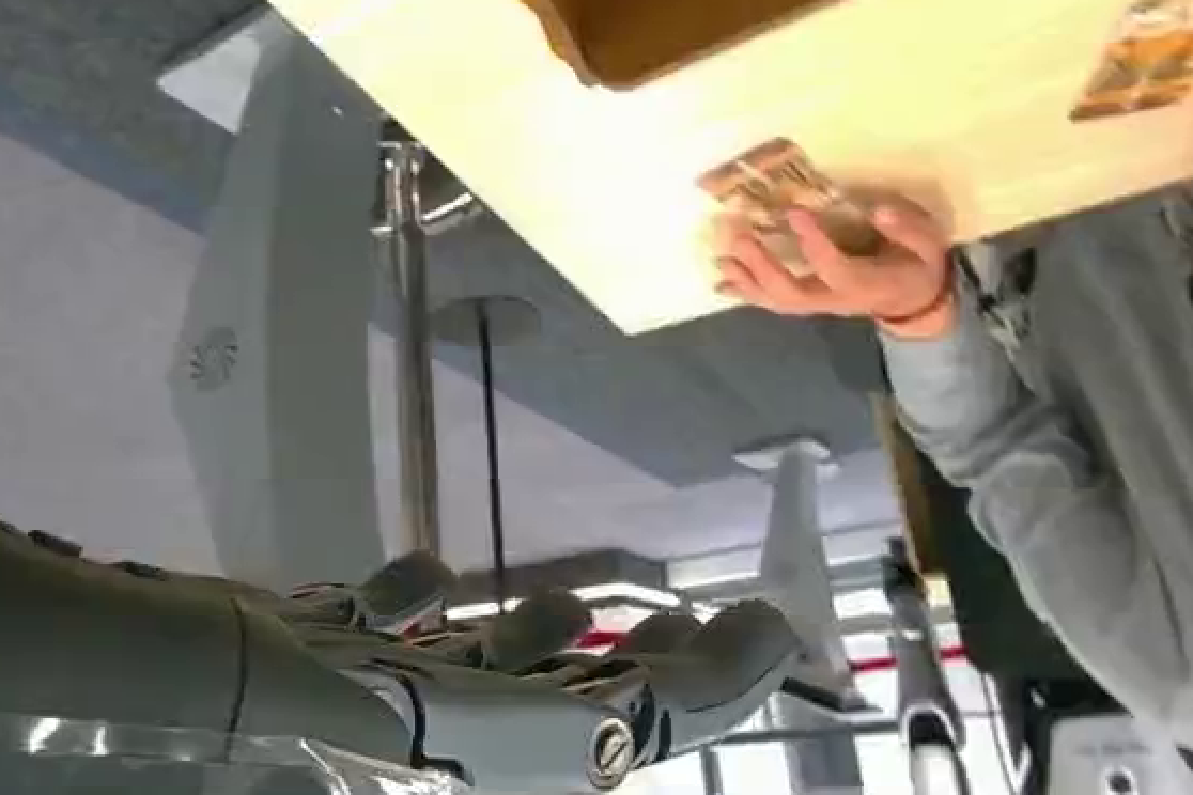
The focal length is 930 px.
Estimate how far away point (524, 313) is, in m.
2.36
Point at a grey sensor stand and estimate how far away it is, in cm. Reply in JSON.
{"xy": [270, 381], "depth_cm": 116.5}
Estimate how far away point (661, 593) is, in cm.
579.1
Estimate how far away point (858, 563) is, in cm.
589.9
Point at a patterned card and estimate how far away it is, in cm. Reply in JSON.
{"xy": [764, 182], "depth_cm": 49.9}
